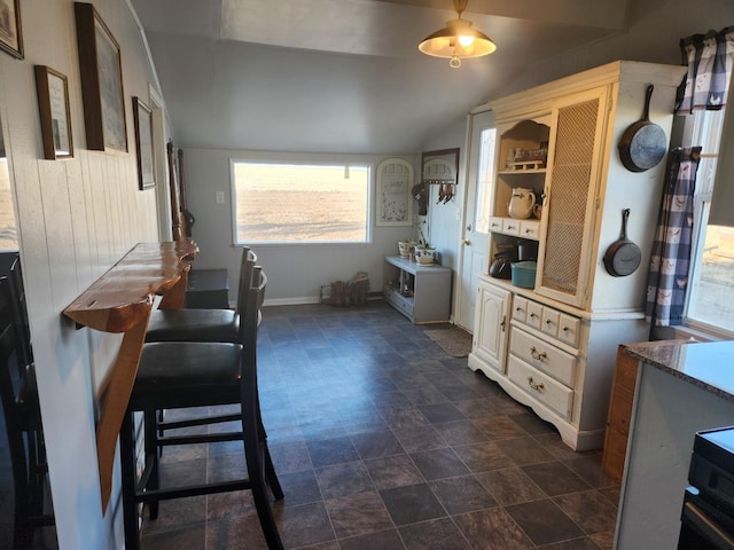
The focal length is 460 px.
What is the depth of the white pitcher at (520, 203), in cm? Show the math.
Endpoints: (520, 187), (520, 220)
Physical size: about 21.6 cm
Apparent size = 220 - 187 = 33 px
Depth = focal length * physical size / apparent size = 460 * 21.6 / 33 = 301.1 cm
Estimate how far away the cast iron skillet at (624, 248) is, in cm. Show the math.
Endpoints: (629, 210), (605, 269)
Physical size: about 33.4 cm
Apparent size = sqrt((629 - 605)^2 + (269 - 210)^2) = 64 px
Depth = focal length * physical size / apparent size = 460 * 33.4 / 64 = 240.1 cm
